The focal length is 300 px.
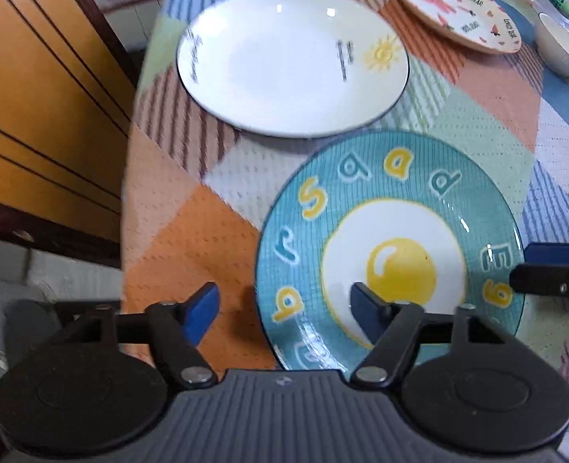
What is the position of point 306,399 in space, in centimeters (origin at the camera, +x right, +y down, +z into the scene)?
(0.4, 3.4, 5.4)

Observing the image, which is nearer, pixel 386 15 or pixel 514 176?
pixel 514 176

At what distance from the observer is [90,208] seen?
0.385m

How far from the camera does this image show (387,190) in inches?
8.12

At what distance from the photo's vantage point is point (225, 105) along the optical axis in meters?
0.209

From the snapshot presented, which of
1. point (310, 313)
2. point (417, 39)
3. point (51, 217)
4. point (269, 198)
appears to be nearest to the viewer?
point (310, 313)

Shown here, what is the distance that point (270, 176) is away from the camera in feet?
0.709

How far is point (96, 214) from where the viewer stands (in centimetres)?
39.8

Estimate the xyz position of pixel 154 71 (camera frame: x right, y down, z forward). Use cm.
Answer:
(-12.8, -15.6, 24.3)

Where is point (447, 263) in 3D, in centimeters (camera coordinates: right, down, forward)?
(11.9, 2.4, 19.6)

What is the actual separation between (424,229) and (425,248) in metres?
0.014

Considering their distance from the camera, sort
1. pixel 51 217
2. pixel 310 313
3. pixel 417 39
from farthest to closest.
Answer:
pixel 51 217 > pixel 417 39 > pixel 310 313

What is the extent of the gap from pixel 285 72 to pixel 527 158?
261mm

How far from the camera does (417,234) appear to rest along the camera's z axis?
0.201 meters

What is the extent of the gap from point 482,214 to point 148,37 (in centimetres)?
149.6

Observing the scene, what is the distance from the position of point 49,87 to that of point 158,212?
300mm

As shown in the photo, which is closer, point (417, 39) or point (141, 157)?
point (141, 157)

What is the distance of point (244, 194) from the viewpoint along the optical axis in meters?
0.212

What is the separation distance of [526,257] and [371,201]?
16.1 centimetres

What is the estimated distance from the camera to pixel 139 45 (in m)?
1.126

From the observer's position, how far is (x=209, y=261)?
0.200m

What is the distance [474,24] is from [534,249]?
1.006ft
